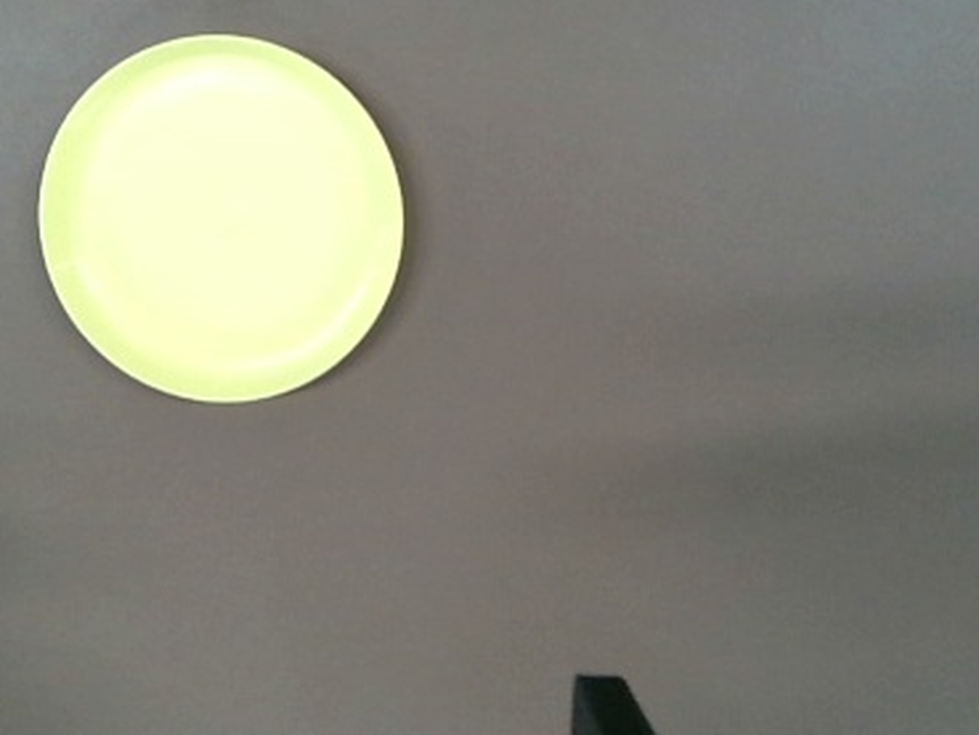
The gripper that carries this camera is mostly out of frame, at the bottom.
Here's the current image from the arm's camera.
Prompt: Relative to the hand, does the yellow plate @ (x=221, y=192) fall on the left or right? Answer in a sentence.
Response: Horizontally, the yellow plate is offset from the gripper to the left.

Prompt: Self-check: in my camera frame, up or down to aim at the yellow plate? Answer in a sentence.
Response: For the fingers to point right at the yellow plate, the wrist-cam view says move up.

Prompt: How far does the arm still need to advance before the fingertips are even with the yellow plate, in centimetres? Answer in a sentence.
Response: The approach depth from the fingertips to the yellow plate is about 38.0 centimeters.

